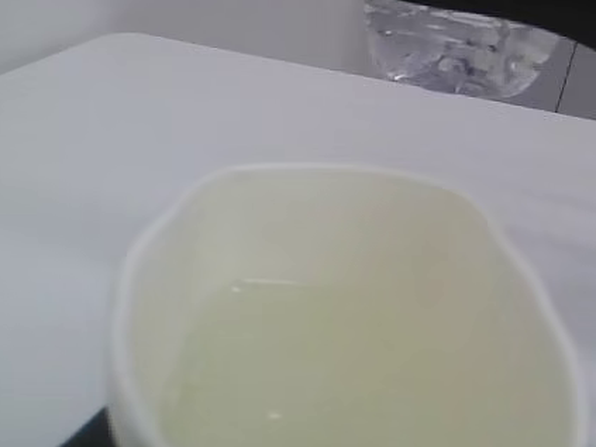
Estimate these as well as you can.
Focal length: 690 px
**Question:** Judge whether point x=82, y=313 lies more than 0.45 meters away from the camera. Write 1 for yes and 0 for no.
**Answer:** 0

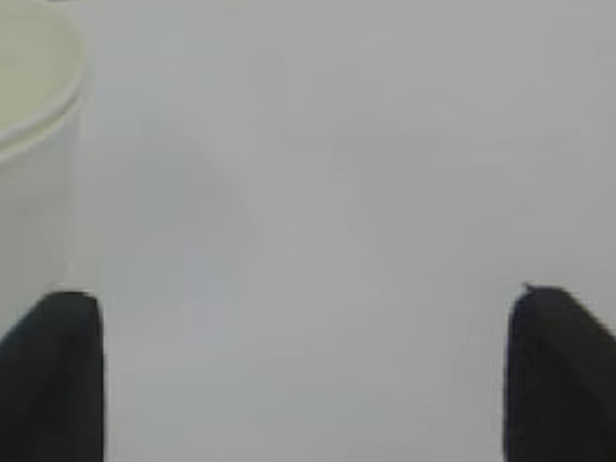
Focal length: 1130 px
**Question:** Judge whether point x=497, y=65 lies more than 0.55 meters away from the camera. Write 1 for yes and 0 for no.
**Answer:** 0

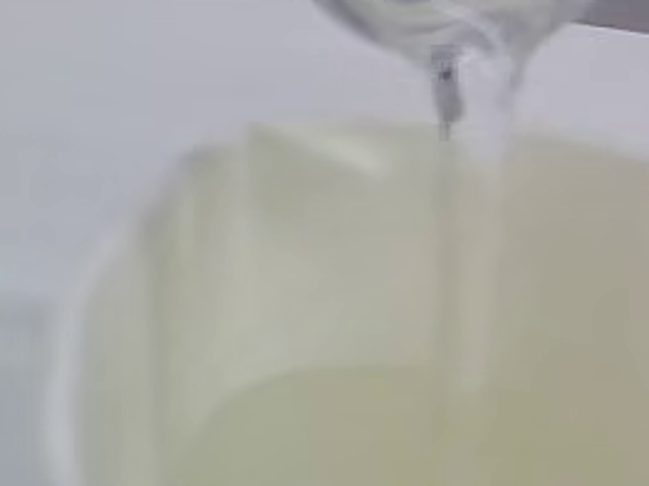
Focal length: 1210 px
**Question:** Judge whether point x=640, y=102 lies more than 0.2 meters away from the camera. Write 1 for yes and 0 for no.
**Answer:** 1

